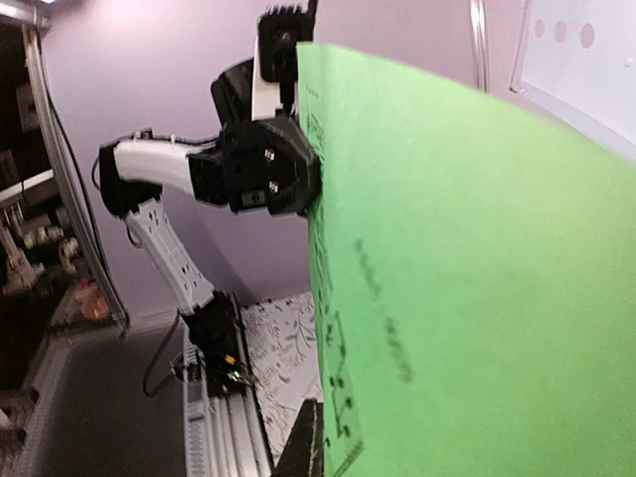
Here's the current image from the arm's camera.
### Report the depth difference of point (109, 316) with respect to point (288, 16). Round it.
55 centimetres

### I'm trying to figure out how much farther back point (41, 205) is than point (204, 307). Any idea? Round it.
12 centimetres

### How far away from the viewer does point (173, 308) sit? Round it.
78 centimetres

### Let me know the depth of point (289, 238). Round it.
81 centimetres

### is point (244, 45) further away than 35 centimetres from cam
yes

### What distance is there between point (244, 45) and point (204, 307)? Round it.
51 centimetres

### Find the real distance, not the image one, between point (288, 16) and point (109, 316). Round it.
83 centimetres

